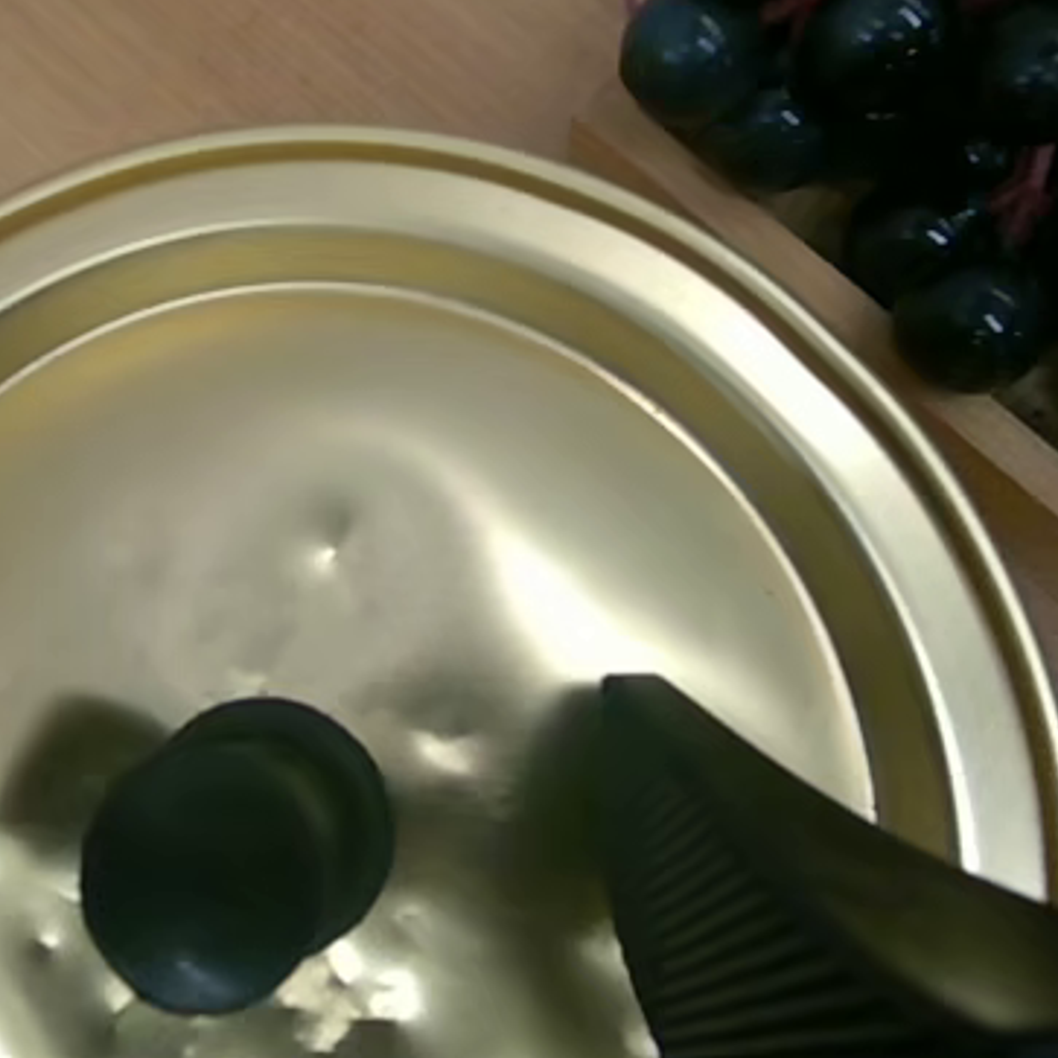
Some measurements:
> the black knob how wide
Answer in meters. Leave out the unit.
0.023
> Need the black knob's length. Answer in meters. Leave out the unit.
0.033
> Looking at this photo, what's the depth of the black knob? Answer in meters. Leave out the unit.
0.099
